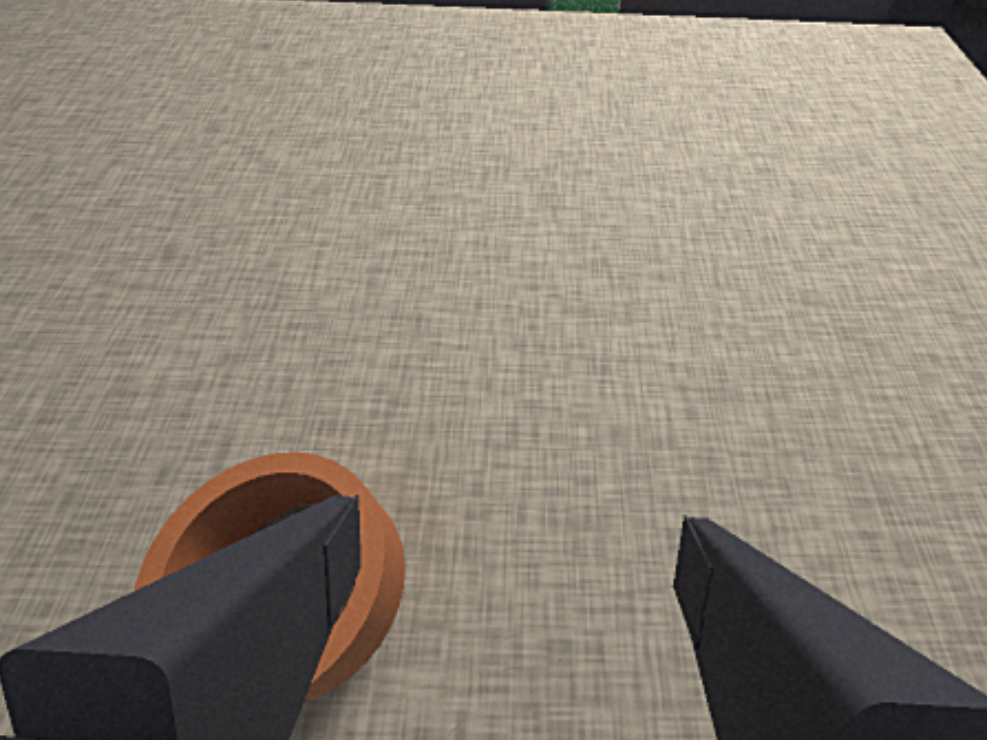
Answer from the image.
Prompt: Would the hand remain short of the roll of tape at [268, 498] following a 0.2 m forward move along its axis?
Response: Nope.

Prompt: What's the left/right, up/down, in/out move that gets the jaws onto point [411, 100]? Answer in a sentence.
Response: Head 0.112 m to the left, 0.164 m up and 0.402 m forward.

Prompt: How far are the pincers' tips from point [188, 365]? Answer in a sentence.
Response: Distance is 0.282 m.

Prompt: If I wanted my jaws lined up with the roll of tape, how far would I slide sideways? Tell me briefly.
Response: Probably 0.124 m to the left.

